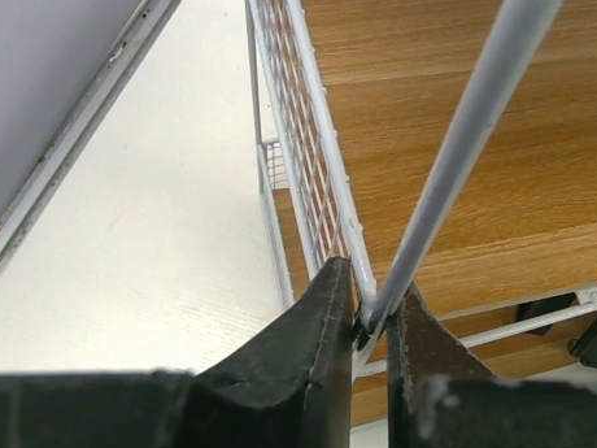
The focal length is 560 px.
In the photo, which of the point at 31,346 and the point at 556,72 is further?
the point at 31,346

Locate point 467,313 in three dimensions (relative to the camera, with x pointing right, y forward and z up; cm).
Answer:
(5.6, 18.1, -3.0)

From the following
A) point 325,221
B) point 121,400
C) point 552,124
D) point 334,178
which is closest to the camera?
point 121,400

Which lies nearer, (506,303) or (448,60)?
(506,303)

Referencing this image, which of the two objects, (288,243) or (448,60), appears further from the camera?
(288,243)

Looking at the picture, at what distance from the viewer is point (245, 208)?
470 mm

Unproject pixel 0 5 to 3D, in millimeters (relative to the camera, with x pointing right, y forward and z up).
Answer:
(-198, 412, 148)

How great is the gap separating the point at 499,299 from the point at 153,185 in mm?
352

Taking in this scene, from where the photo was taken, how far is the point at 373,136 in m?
0.207

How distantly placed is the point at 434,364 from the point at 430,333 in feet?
0.044

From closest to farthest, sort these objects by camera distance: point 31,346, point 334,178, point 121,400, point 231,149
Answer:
1. point 121,400
2. point 334,178
3. point 31,346
4. point 231,149

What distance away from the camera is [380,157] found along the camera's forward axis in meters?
0.203

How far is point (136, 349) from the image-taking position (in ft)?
1.394

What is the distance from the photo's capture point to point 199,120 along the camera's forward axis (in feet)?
1.651

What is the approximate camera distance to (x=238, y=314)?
43.5 cm

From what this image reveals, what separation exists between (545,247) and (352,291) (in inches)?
3.96

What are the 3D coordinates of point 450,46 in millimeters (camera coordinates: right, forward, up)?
(62, 221, 73)

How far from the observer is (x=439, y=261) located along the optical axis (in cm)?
18.7

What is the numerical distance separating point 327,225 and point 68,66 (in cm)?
41.4

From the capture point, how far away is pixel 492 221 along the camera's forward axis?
0.193 metres

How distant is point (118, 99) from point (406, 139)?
367 mm

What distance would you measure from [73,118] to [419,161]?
0.400 m

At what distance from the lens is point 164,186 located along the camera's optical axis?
0.477 meters
